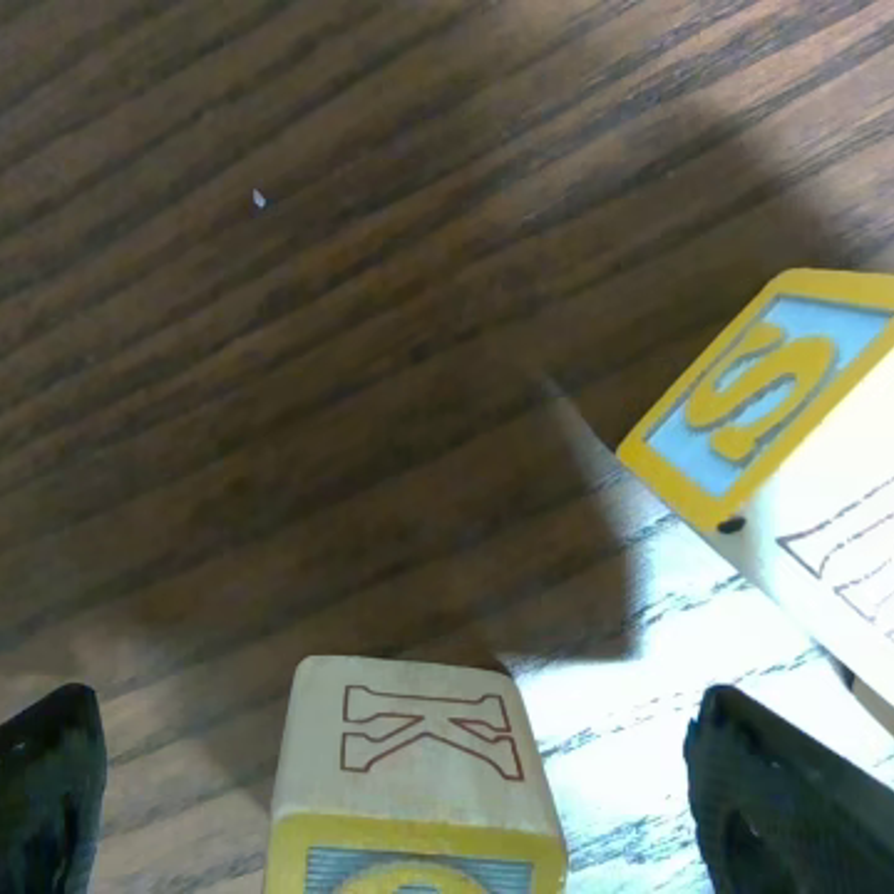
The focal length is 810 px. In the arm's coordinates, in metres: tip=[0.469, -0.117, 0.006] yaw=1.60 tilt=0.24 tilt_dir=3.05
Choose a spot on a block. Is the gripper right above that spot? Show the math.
Block: at (413, 803)
Going straight down, the gripper lands at: (379, 732)
Error right in the picture ≈ 0.003 m
Error up in the picture ≈ 0.002 m
Picture right, in the arm's axes = (cos(yaw), sin(yaw)) = (cos(1.60), sin(1.60)) = (-0.029, 1.000)
Picture up, in the arm's axes = (-sin(yaw), cos(yaw)) = (-1.000, -0.029)
Move = error right * picture right + error up * picture up = 0.003 * (-0.029, 1.000) + 0.002 * (-1.000, -0.029) = (-0.002, 0.003) m
Target = tip + move = (0.469, -0.117) + (-0.002, 0.003) = (0.467, -0.114) m
Length of the move = sqrt((-0.002)^2 + 0.003^2) = 0.004 m
Lined up (within 0.02 m)? 0.004 < 0.02, so yes
